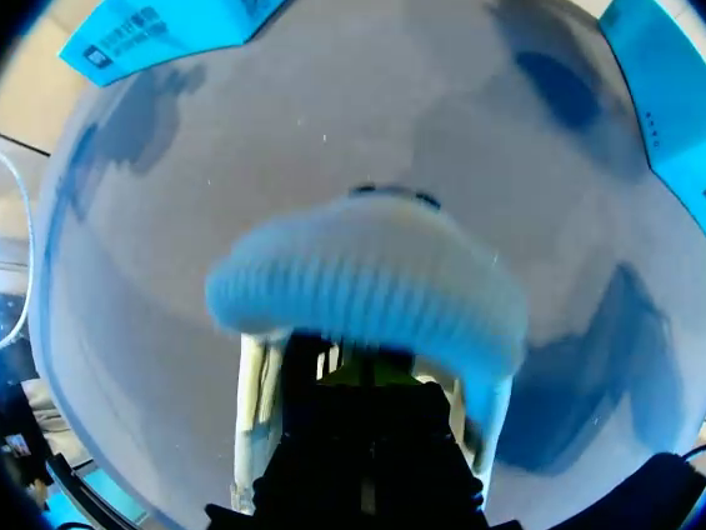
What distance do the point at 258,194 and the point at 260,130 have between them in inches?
1.85

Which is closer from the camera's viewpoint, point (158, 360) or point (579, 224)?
point (579, 224)

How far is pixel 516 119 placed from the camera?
134 mm

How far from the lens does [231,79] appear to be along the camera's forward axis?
6.31 inches

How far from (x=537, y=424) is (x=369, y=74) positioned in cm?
27.1

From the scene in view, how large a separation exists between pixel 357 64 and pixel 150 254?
209 mm

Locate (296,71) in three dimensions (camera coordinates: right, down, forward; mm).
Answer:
(-44, -142, 153)

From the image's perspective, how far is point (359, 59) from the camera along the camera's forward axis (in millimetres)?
149

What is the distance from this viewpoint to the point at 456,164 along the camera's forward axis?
0.451 ft

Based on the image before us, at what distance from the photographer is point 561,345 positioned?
124 millimetres

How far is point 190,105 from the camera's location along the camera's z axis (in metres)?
0.164

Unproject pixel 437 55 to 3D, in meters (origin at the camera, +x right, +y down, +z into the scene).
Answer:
(0.061, -0.157, 0.143)

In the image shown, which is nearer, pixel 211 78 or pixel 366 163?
pixel 366 163

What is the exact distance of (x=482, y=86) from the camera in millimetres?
138

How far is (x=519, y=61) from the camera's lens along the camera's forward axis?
13.5 cm

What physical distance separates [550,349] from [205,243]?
232mm

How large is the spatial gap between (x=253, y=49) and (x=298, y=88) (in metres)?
0.083

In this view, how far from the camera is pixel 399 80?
144mm

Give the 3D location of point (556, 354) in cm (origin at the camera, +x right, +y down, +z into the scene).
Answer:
(13.0, 5.9, 12.5)

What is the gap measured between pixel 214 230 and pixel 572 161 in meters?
0.252

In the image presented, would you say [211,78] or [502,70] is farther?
[211,78]
